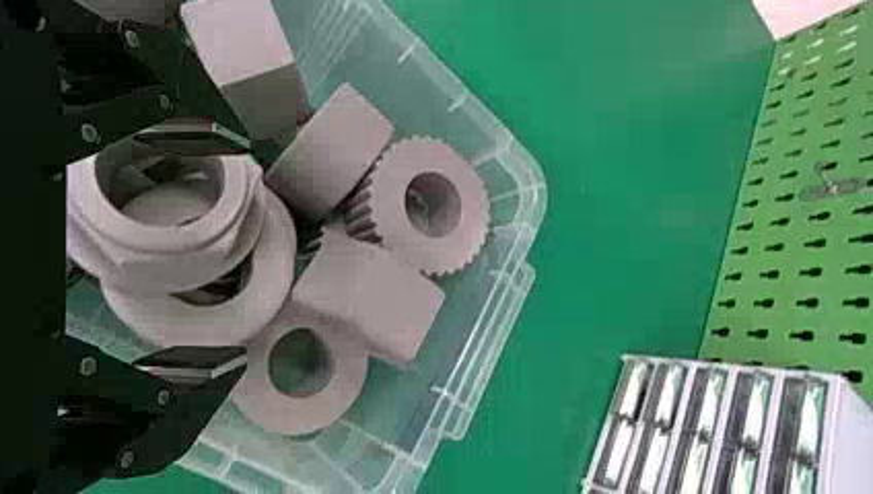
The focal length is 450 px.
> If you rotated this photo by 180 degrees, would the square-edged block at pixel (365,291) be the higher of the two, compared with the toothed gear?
yes
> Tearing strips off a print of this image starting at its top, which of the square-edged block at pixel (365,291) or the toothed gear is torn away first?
the toothed gear
